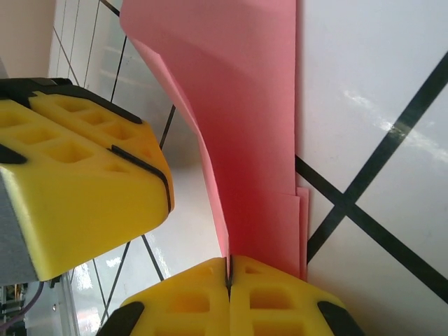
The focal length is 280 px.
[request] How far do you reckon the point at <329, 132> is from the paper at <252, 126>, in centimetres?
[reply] 2.6 centimetres
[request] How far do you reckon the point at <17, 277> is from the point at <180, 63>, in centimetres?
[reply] 9.0 centimetres
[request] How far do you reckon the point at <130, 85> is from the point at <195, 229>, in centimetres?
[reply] 12.4 centimetres
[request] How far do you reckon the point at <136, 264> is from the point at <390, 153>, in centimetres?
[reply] 16.2 centimetres
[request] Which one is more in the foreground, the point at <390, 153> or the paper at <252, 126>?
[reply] The point at <390, 153>
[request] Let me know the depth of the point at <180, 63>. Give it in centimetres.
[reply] 10.8 centimetres
